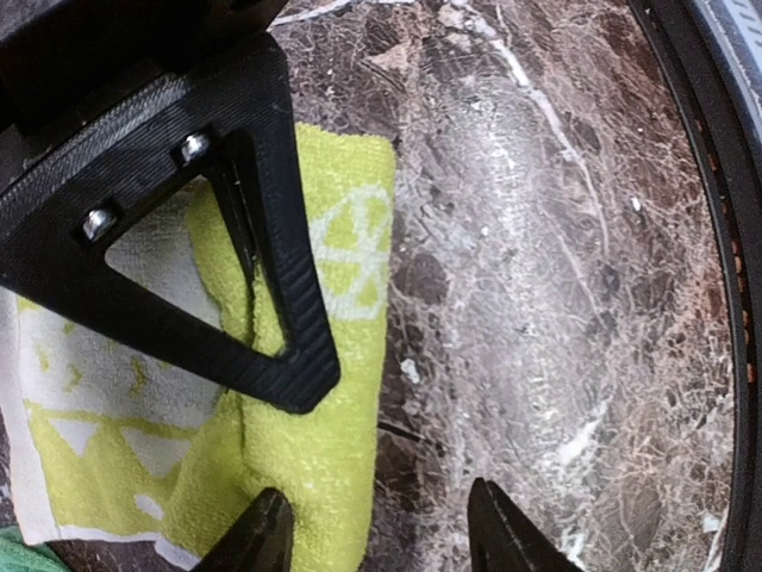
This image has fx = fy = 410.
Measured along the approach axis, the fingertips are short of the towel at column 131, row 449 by 0.5in.
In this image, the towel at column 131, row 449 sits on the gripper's left.
